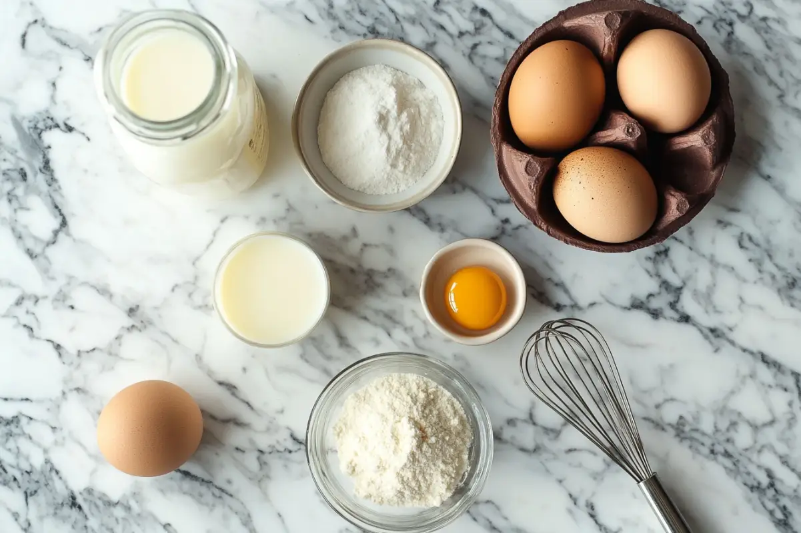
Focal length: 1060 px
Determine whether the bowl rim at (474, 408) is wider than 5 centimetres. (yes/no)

yes

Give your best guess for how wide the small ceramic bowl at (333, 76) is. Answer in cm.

9.4 centimetres

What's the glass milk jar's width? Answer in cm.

7.1 centimetres

